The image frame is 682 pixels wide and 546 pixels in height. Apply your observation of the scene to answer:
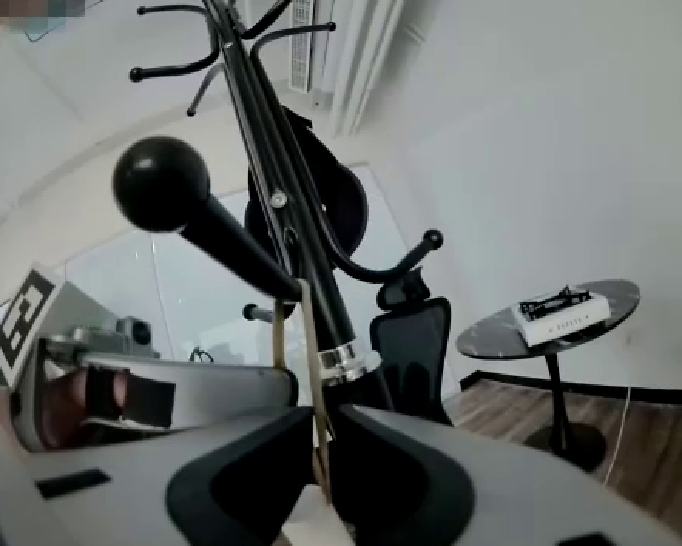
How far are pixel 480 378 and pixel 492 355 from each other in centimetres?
165.6

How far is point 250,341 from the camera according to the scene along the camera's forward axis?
1.654 meters

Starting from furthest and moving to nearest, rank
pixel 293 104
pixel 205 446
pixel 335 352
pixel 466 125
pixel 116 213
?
pixel 293 104
pixel 116 213
pixel 466 125
pixel 335 352
pixel 205 446

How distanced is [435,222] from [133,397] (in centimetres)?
214.7

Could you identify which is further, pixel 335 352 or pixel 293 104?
pixel 293 104

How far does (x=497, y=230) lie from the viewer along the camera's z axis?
4.688 feet

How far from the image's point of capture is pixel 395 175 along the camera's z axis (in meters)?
2.265

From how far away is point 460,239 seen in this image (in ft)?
5.737

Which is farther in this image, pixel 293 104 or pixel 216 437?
pixel 293 104

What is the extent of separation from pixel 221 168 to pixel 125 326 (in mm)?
2297

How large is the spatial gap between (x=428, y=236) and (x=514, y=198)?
148.6cm

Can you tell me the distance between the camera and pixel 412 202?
7.172ft

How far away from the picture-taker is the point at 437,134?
1.662 meters

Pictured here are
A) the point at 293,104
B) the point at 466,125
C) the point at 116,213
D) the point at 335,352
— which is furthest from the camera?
the point at 293,104

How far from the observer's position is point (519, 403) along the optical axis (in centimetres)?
132.1

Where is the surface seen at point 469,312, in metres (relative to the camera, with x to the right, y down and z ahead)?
(1.065, 0.310, 1.795)

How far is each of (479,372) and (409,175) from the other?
6.439 feet

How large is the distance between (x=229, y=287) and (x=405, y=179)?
1.878 meters

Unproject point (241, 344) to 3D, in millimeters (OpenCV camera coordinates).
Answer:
(-762, 550, 1635)

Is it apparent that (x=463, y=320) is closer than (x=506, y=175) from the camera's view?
No

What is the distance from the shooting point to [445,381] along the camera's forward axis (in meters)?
1.884

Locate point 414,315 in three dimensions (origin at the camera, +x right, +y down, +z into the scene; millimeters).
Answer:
(346, 196, 1067)

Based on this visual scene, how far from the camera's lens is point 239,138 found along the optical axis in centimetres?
203.5
